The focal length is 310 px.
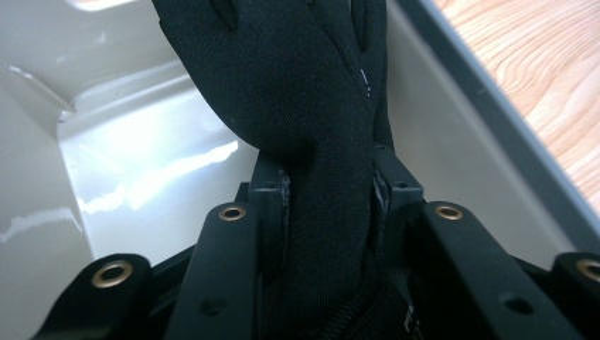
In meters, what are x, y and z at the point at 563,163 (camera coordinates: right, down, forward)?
(0.187, -0.005, 0.216)

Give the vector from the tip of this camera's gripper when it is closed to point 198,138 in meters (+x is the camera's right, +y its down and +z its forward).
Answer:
(-0.071, -0.021, 0.075)

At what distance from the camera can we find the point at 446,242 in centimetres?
6.5

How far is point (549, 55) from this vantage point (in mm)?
248

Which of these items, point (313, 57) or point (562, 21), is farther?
point (562, 21)

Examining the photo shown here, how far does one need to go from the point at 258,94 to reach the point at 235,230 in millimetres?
39

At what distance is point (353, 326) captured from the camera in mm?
85

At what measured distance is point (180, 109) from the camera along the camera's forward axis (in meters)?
0.191

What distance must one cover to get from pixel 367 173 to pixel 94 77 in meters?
0.181

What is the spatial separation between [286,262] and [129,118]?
0.152 m

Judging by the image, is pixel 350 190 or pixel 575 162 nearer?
pixel 350 190

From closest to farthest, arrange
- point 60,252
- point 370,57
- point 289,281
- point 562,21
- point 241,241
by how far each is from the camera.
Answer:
1. point 241,241
2. point 289,281
3. point 370,57
4. point 60,252
5. point 562,21

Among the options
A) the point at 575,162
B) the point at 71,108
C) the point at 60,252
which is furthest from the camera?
the point at 575,162

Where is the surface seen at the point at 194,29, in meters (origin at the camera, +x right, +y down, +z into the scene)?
(-0.028, -0.037, 0.081)

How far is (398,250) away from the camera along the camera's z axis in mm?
87

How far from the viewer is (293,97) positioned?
0.088 metres

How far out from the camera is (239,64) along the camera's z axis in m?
0.083

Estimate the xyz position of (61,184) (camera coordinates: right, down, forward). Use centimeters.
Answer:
(-13.1, 0.8, 16.8)

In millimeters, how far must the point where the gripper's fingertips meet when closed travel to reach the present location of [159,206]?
108

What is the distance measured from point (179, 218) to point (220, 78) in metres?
0.110

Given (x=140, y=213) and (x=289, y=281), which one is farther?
(x=140, y=213)

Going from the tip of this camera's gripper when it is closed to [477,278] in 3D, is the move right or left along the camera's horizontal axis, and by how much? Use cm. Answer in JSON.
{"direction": "right", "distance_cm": 2.2}

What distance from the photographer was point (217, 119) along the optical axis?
19.1 centimetres

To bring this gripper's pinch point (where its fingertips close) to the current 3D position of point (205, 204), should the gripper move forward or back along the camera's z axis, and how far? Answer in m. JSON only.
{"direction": "forward", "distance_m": 0.063}

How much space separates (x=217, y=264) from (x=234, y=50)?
0.055 m

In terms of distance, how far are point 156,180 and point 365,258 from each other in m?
0.134

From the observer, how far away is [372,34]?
109 millimetres
